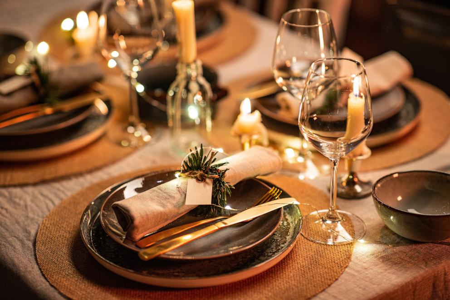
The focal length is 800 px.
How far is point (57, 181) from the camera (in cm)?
115.3
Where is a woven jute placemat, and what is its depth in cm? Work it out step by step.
Pixel: (108, 284)
Opposite edges: (36, 254), (349, 261)
Size in the image = sqrt((349 - 36)^2 + (261 - 254)^2) = 313 px
Actual size: about 36.4 cm
Distance from the camera = focal length * actual size / size in the image = 800 * 36.4 / 313 = 93.0 cm
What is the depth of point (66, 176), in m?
1.16
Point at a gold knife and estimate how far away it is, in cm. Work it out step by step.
Pixel: (213, 228)
Opposite edges: (140, 256), (292, 198)
Size in the image = sqrt((292 - 140)^2 + (256 - 198)^2) = 163 px
Actual size: about 19.0 cm
Distance from the camera = focal length * actual size / size in the image = 800 * 19.0 / 163 = 93.3 cm
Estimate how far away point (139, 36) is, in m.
1.25
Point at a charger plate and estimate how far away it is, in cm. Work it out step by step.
Pixel: (187, 268)
Opposite edges: (89, 251), (285, 255)
Size in the image = sqrt((285 - 89)^2 + (255 - 251)^2) = 196 px
Actual size: about 22.3 cm
Distance from the camera = focal length * actual size / size in the image = 800 * 22.3 / 196 = 91.0 cm
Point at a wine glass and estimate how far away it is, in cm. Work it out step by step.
Pixel: (335, 136)
Opposite edges: (332, 243), (336, 57)
Size in the image = sqrt((336 - 332)^2 + (243 - 57)^2) = 186 px
Actual size: about 22.0 cm
Distance from the camera = focal length * actual size / size in the image = 800 * 22.0 / 186 = 94.6 cm
